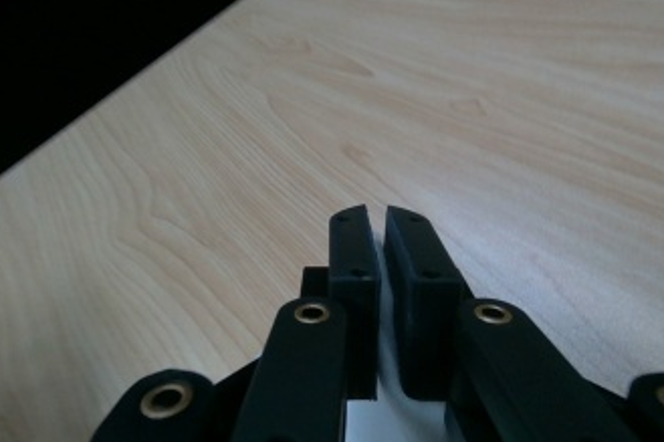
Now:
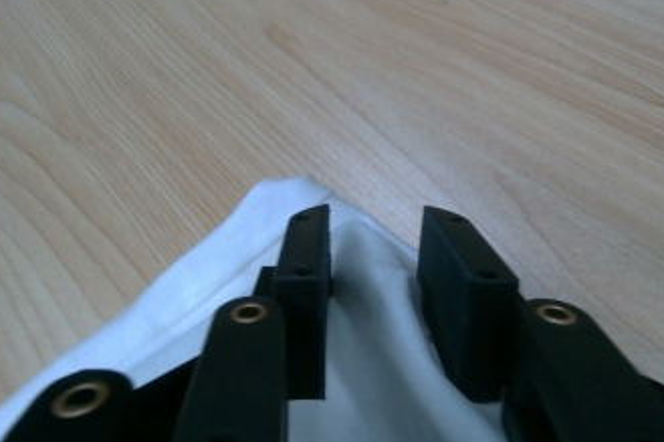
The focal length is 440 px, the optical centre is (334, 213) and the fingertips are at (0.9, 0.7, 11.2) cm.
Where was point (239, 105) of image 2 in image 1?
[327, 211]
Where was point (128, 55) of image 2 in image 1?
[244, 178]
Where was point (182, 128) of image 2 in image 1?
[286, 232]
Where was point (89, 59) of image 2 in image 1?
[217, 183]
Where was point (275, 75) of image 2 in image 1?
[353, 185]
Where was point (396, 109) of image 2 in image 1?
[448, 206]
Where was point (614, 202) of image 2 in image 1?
[633, 273]
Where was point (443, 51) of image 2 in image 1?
[483, 154]
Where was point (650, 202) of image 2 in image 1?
out of view
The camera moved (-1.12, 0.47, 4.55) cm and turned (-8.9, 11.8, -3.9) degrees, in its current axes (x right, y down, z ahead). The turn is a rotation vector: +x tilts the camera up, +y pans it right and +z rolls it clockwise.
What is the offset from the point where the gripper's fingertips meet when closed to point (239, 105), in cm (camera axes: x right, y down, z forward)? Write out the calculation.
Same point in image 1: (327, 211)
Lens distortion: small
With the camera's turn undone = (327, 211) rotated by (8.9, -11.8, 3.9) degrees = (236, 137)
Disparity in y = 137 − 105 = 32 px
Pixels from centre = 137 − 213 = -76 px
Depth = (focal length × move down − pixels from centre × move ahead) / disparity = (440 × 0.47 − (-76) × 4.55) / 32 = (206.8 − (-345.8)) / 32 = 552.6 / 32 = 17.3 cm
Right of the camera = (x − centre x) × depth / focal length = (239 − 334) × 17.3 / 440 = -3.7 cm
Down from the camera = (y − centre y) × depth / focal length = (105 − 213) × 17.3 / 440 = -4.2 cm
From the fingertips = (right, down, depth) − fingertips = (-3.7, -4.2, 17.3) − (0.9, 0.7, 11.2) = (-4.6, -4.9, 6.1) cm
Between the fingers? no
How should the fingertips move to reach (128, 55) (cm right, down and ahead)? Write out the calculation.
Same point in image 1: (244, 178)
Lens distortion: small
With the camera's turn undone = (244, 178) rotated by (8.9, -11.8, 3.9) degrees = (145, 93)
Disparity in y = 93 − 55 = 38 px
Pixels from centre = 93 − 213 = -120 px
Depth = (focal length × move down − pixels from centre × move ahead) / disparity = (440 × 0.47 − (-120) × 4.55) / 38 = (206.8 − (-546)) / 38 = 752.8 / 38 = 19.8 cm
Right of the camera = (x − centre x) × depth / focal length = (128 − 334) × 19.8 / 440 = -9.3 cm
Down from the camera = (y − centre y) × depth / focal length = (55 − 213) × 19.8 / 440 = -7.1 cm
From the fingertips = (right, down, depth) − fingertips = (-9.3, -7.1, 19.8) − (0.9, 0.7, 11.2) = (-10.2, -7.8, 8.6) cm
Between the fingers? no
